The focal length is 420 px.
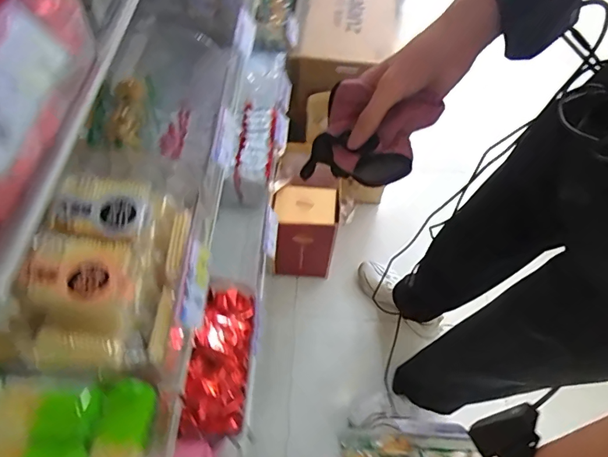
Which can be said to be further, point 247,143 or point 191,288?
point 247,143

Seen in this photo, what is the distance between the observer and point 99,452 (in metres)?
0.372

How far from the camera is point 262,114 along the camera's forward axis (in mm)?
987

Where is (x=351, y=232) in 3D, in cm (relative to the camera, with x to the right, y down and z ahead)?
(15.5, 1.2, 137.1)

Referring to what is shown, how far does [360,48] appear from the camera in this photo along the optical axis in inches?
54.32

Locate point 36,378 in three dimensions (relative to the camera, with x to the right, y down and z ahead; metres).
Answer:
(-0.250, 0.140, 0.394)

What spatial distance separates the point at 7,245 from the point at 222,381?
1.447ft

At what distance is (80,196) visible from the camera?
499 millimetres

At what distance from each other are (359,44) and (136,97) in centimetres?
87.9

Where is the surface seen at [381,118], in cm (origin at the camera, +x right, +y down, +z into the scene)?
(7.2, -10.3, 39.1)

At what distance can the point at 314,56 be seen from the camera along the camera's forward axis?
1.240m

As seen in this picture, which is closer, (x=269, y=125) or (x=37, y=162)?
(x=37, y=162)

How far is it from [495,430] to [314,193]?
2.510 feet

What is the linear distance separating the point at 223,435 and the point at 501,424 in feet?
1.298

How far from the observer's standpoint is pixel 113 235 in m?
0.487

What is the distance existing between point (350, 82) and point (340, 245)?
3.162 feet

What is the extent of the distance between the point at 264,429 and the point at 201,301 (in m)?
0.778

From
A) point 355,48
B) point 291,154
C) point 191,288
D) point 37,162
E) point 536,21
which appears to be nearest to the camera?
point 37,162

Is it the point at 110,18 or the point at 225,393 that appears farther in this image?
the point at 225,393

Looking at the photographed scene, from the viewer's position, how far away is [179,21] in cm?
82.5

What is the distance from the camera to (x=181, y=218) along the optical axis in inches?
21.25

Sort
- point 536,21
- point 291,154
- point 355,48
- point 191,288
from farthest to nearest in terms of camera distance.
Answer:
point 355,48, point 291,154, point 191,288, point 536,21

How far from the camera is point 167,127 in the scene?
90.1cm
